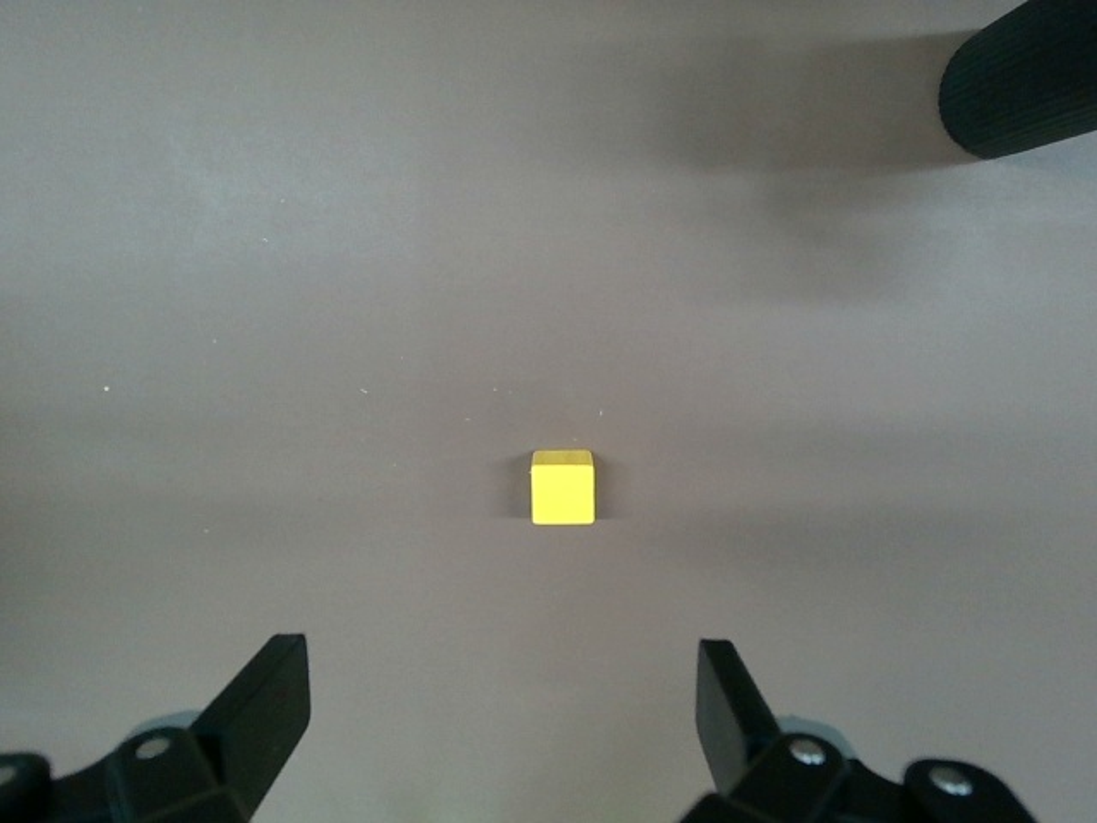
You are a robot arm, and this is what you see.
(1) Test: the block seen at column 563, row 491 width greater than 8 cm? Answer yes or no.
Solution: no
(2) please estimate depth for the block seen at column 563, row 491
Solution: 52.1 cm
